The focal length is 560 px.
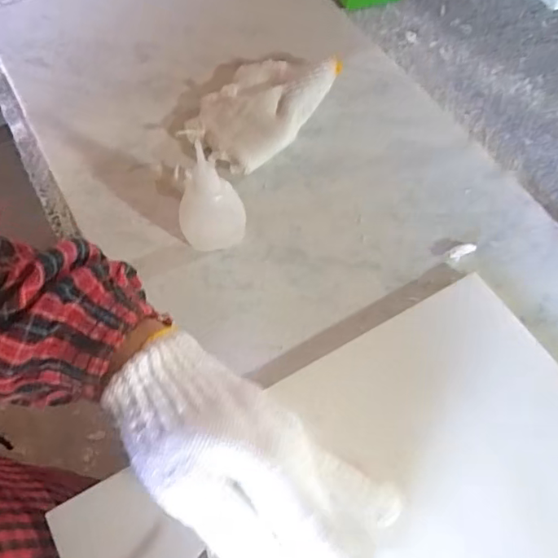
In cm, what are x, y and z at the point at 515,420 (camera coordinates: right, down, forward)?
(13.8, 8.3, 33.3)

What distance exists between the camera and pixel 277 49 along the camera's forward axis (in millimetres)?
501

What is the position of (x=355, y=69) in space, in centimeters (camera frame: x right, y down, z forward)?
(6.6, -18.1, 49.3)

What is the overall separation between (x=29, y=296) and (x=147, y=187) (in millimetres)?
194

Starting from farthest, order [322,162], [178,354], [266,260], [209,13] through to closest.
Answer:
[209,13]
[322,162]
[266,260]
[178,354]

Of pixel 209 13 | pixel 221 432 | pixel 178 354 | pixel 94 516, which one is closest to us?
pixel 221 432

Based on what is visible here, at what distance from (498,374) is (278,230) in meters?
0.18

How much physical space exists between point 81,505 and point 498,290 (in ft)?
0.96

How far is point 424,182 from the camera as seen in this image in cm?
42.6

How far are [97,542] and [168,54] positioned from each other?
1.341 ft

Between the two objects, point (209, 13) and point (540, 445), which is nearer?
point (540, 445)

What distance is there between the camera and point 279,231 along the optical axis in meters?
0.41

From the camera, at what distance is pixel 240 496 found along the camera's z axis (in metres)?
0.24

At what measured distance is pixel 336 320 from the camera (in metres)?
0.38

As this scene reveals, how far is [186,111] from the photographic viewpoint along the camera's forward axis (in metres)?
0.48

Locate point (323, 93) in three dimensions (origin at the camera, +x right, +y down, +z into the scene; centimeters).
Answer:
(3.6, -14.9, 45.6)

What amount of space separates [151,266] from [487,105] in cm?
30.6

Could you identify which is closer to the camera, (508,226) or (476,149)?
(508,226)

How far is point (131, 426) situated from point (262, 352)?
0.13m

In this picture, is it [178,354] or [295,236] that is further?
[295,236]

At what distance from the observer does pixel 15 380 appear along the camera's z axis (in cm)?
26.1

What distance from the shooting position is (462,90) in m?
0.48

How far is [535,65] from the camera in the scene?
0.50 m
